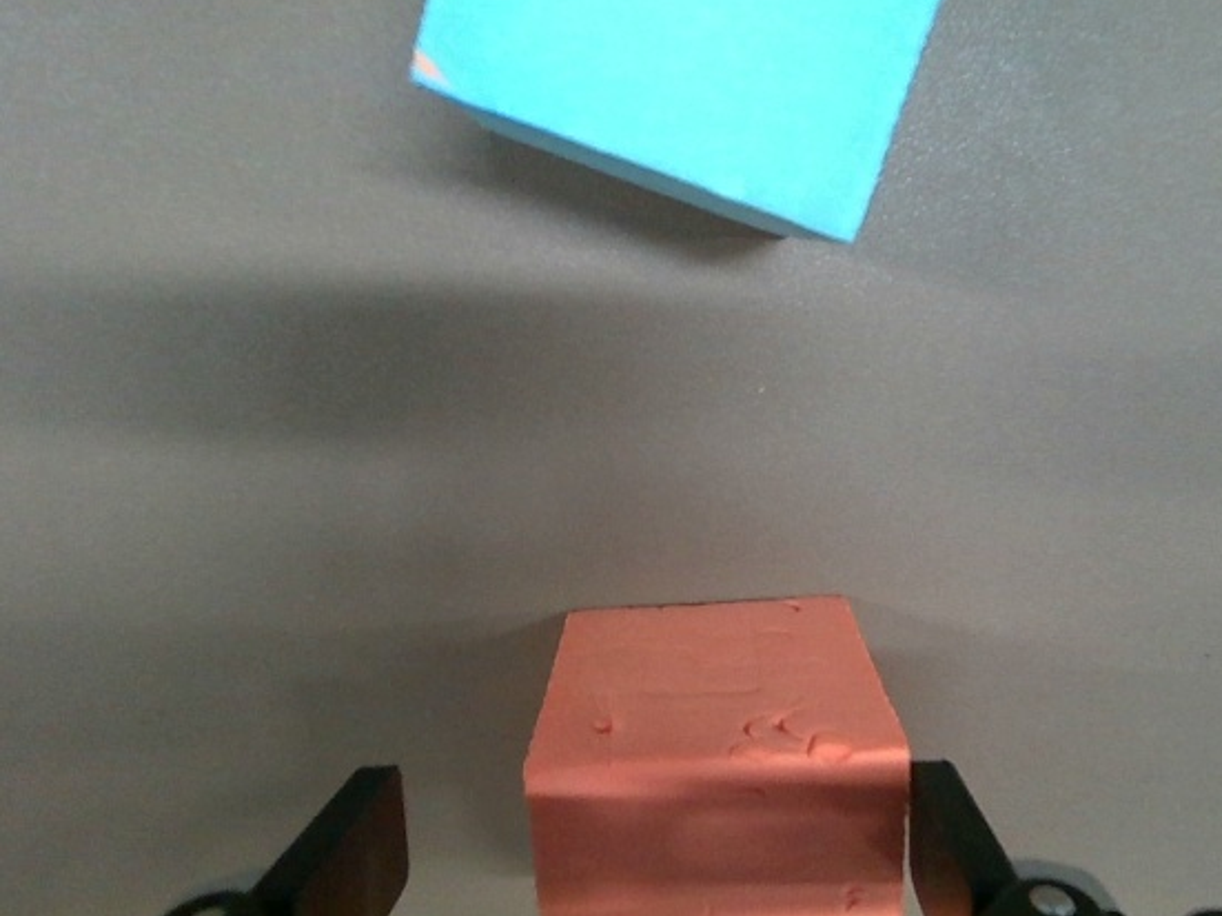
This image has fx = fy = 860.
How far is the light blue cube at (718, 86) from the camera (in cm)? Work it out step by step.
True span ≈ 6.2 cm
Endpoints: (418, 86), (910, 86)
Apparent span = 910 - 418 = 492 px
Distance from the camera = focal length * true span / apparent span = 860 * 6.2 / 492 = 10.8 cm
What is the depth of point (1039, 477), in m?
0.186
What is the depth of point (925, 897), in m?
0.138
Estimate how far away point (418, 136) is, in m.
0.160
